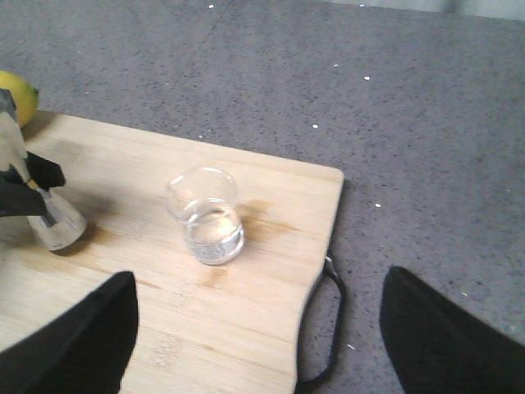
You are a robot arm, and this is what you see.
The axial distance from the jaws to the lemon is 29.5 centimetres.
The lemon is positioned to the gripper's left.
